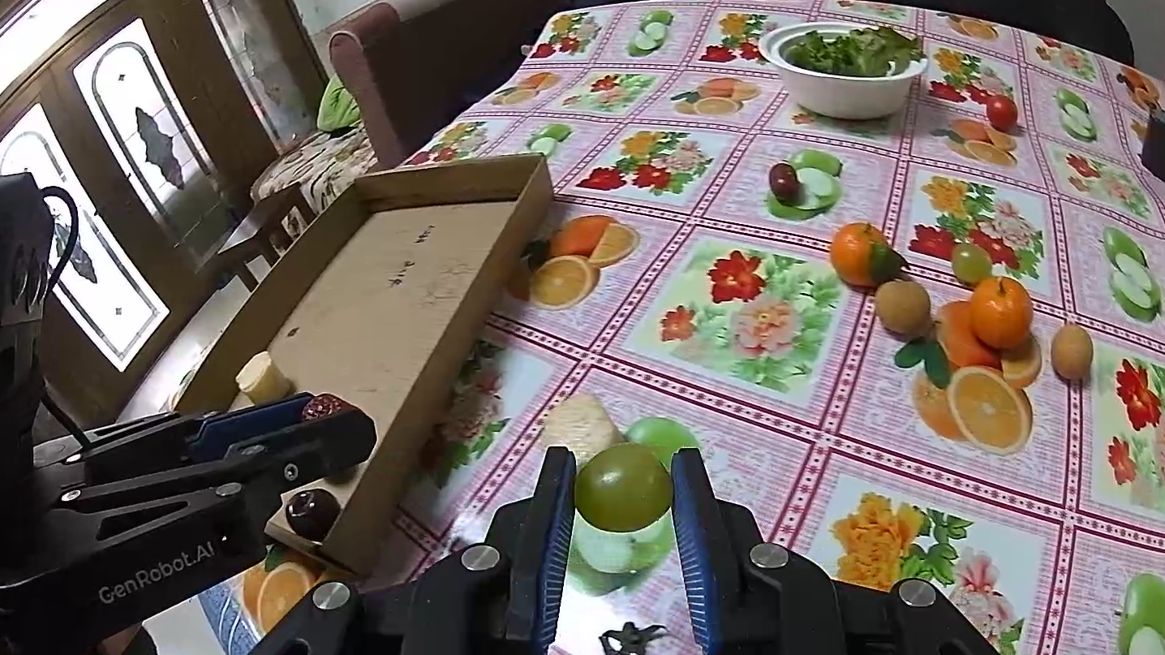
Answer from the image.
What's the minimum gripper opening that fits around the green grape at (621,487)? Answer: Just about 0.022 metres.
